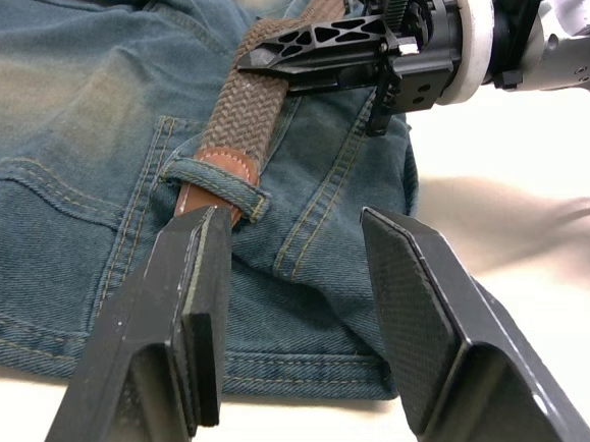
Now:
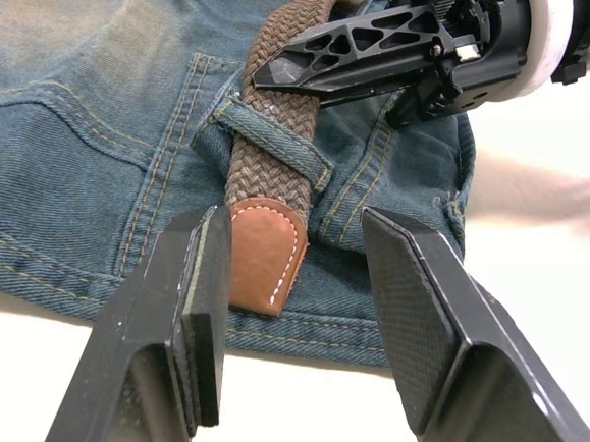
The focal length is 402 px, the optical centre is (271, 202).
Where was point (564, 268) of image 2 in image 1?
[504, 290]
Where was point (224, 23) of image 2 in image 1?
[183, 87]
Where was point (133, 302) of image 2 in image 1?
on the gripper
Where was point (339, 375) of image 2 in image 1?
[306, 410]
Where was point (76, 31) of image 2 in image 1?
[44, 103]
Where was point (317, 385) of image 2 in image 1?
[285, 421]
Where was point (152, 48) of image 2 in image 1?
[117, 115]
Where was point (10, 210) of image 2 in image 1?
out of view
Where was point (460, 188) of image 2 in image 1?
hidden
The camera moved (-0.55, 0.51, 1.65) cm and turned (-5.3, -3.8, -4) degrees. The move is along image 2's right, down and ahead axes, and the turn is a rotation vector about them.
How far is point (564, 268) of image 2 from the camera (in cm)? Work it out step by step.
In image 1: (504, 290)
Lens distortion: too large to triangulate
Estimated depth: about 19.0 cm
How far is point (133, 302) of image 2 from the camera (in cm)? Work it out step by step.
In image 1: it moves with the camera, so can't triangulate
Estimated depth: about 6.1 cm
